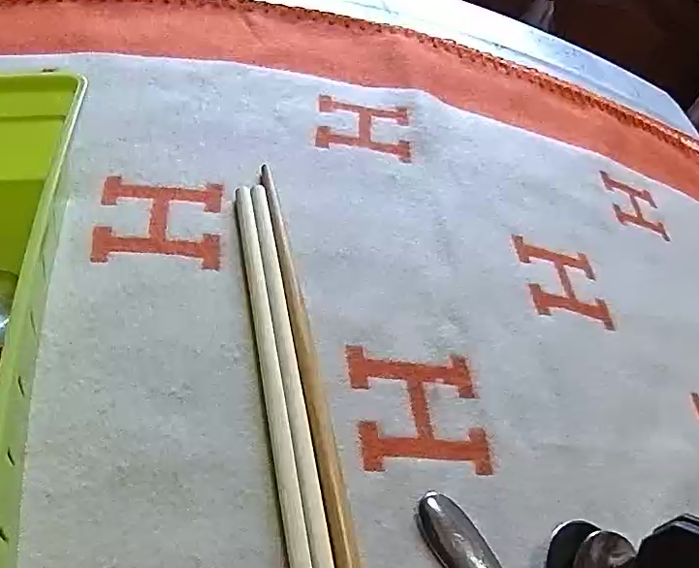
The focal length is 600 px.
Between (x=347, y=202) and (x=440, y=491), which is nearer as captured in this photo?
(x=440, y=491)

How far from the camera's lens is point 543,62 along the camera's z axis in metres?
0.439

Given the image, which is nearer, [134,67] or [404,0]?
[134,67]

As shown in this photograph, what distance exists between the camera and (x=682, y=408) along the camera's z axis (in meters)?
0.241

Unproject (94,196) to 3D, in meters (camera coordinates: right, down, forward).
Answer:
(-0.094, -0.037, 0.210)

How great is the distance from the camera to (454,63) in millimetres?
364

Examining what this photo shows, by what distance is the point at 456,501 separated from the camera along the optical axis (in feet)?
0.576

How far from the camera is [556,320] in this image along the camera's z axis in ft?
0.797

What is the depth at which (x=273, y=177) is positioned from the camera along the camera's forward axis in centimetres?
24.2

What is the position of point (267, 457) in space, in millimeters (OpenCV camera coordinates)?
(-24, 50, 166)

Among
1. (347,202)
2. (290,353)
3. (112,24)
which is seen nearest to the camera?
(290,353)

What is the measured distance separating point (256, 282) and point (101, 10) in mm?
222

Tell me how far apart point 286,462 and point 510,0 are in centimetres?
88.9

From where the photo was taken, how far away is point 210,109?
0.858 feet

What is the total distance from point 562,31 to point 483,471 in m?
0.902

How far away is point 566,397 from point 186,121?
7.64 inches

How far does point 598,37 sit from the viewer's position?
2.896 feet

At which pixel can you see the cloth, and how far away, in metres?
(496, 227), 0.268 metres
